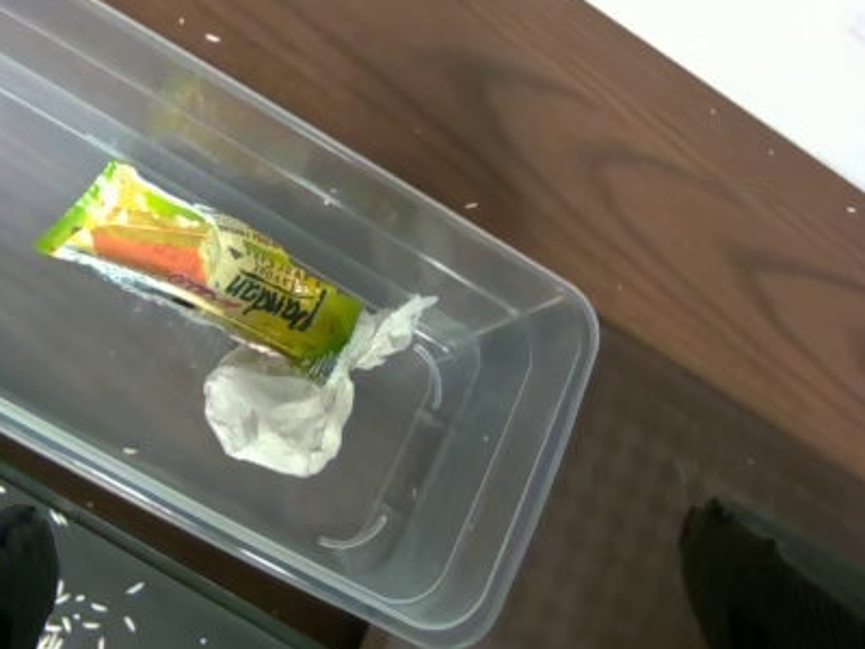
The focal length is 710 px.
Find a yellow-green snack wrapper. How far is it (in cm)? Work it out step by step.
Position in the image: (158, 243)
Edges: (75, 203), (351, 333)
Apparent size = sqrt((351 - 75)^2 + (333 - 203)^2) = 305 px
True size: about 13.4 cm
Depth = focal length * true size / apparent size = 710 * 13.4 / 305 = 31.2 cm
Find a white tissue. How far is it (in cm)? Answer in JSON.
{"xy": [275, 412], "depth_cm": 28.4}
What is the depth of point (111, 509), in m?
0.290
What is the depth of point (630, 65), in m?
0.435
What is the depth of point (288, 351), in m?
0.287
